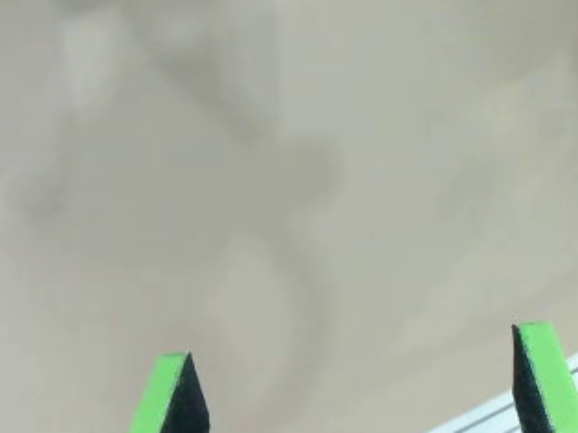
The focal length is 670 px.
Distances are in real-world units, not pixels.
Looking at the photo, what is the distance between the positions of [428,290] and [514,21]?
0.582 ft

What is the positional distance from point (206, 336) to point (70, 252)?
0.09 m

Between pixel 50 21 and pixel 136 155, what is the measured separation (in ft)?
0.28

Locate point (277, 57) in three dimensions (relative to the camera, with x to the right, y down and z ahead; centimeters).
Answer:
(-0.7, -8.7, 36.0)

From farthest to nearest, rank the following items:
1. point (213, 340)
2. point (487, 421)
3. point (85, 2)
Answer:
point (487, 421)
point (213, 340)
point (85, 2)

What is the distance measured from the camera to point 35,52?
0.33 m

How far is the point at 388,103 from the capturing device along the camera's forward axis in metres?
0.38

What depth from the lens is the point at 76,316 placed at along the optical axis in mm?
372

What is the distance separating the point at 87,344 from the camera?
37.7 cm

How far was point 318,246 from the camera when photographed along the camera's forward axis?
391 mm

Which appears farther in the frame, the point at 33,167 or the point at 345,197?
the point at 345,197

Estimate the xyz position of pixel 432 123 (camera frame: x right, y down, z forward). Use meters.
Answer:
(0.085, -0.055, 0.387)

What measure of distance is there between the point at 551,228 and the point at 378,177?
130 mm

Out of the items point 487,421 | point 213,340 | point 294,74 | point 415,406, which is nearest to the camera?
point 294,74

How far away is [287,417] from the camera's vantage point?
0.41 m

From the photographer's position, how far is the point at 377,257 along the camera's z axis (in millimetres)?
400

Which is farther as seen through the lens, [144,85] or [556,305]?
[556,305]

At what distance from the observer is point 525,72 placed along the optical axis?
0.39 meters

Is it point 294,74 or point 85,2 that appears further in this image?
point 294,74

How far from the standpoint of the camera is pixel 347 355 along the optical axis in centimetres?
41.1

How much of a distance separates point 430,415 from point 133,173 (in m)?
0.25

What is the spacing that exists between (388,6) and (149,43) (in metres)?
0.14

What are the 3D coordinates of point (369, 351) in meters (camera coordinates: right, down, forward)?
(0.050, 0.085, 0.414)
